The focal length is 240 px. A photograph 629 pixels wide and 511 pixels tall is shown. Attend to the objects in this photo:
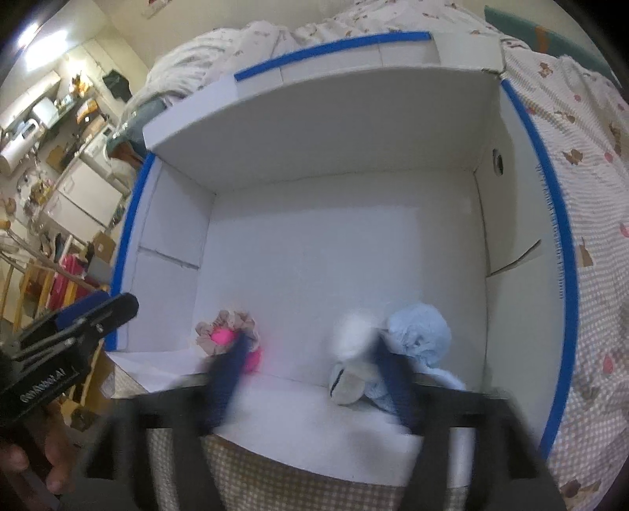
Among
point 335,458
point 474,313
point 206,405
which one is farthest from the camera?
point 474,313

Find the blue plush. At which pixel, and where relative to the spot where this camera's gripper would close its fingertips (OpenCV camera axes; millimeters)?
[421, 326], offset (72, 0, 19)

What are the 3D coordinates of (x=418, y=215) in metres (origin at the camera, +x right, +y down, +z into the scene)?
(0.097, -0.052, 0.203)

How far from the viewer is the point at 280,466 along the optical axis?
0.165 m

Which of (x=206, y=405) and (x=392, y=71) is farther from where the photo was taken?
(x=392, y=71)

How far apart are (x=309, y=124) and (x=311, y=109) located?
18mm

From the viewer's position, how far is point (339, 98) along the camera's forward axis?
143mm

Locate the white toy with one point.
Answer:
[354,330]

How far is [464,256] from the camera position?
0.180 m

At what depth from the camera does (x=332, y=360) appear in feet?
0.662

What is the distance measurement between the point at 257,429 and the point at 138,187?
0.248 m

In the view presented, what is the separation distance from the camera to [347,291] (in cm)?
21.3

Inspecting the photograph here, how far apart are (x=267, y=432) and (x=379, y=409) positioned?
0.084 meters

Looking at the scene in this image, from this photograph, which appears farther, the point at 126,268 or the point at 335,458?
the point at 126,268

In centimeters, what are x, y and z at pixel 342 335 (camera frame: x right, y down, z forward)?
(2.6, 5.5, 20.5)

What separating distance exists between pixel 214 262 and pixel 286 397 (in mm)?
186

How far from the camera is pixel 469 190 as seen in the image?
0.610 feet

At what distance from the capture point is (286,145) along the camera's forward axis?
8.03 inches

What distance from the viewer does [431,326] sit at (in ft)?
0.476
